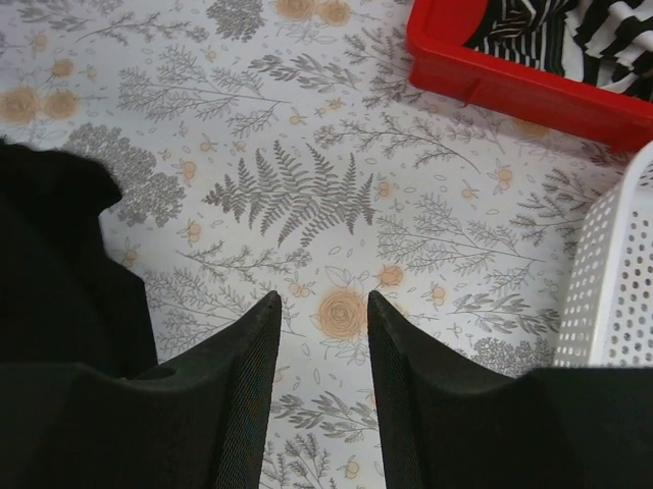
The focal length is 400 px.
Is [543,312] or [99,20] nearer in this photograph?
[543,312]

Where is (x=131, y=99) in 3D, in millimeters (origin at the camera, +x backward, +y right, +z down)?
(-382, -188, -144)

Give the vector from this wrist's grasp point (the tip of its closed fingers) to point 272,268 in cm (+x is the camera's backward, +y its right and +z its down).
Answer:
(-20.9, -4.7, -0.2)

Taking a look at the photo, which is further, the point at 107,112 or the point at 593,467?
the point at 107,112

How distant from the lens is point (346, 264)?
1.183 ft

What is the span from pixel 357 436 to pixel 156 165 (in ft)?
0.99

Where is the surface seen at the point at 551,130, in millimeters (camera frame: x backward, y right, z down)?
(-385, 218, -115)

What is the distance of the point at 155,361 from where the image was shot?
1.107 feet

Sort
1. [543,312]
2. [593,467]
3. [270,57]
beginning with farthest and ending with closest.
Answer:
[270,57], [543,312], [593,467]

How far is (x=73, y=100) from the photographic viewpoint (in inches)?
14.99

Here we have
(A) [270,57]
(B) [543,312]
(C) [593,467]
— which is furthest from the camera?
(A) [270,57]

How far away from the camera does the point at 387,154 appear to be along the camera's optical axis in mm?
378

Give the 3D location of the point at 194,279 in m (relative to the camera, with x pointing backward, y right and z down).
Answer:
(-0.355, -0.118, 0.027)

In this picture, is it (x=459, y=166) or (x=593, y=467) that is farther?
(x=459, y=166)

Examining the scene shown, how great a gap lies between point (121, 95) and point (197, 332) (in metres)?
0.24

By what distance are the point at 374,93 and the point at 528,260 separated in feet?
0.70

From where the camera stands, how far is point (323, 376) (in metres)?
0.34

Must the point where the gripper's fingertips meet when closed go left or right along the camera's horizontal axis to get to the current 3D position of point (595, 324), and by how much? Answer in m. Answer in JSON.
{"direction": "right", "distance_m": 0.185}

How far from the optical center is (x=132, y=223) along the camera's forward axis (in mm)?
362

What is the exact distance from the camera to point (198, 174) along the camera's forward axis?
1.218ft

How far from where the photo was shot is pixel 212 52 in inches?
15.43

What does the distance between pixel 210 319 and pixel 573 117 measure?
36.6 cm

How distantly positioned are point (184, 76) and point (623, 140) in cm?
41.2

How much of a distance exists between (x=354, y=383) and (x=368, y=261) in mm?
107

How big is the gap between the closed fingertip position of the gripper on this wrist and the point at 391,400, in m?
0.06

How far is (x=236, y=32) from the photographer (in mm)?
396

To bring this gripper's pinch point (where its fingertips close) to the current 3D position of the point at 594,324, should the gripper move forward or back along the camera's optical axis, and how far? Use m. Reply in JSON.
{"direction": "forward", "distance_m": 0.125}
